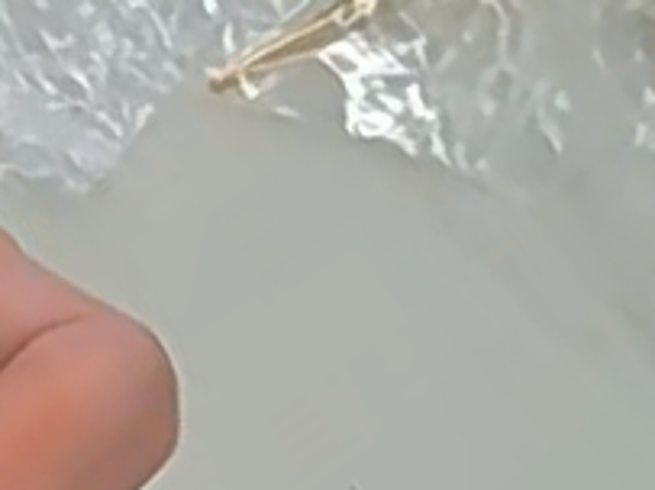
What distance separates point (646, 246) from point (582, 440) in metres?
0.043

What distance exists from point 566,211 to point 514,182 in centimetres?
1.1

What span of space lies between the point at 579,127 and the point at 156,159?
0.277 ft

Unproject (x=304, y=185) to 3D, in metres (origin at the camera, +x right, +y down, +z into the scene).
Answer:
(-0.005, -0.012, 0.355)

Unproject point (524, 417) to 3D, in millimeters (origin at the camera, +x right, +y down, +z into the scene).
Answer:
(35, 31, 335)

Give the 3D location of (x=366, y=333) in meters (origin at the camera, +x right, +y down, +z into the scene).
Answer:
(0.007, 0.016, 0.340)

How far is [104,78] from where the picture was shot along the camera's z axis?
36.2cm

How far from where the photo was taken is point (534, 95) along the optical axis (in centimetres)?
37.0

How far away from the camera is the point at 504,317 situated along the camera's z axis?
345 mm

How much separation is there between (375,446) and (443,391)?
0.057 ft

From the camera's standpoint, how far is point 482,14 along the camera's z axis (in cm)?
37.6

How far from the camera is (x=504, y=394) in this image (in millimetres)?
337

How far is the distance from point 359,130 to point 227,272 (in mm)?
44

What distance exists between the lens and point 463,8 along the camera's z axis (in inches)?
14.79

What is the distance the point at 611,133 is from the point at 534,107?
0.016 metres

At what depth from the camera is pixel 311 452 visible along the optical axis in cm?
32.6

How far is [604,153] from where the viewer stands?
36.6 cm

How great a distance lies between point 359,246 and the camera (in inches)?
13.76
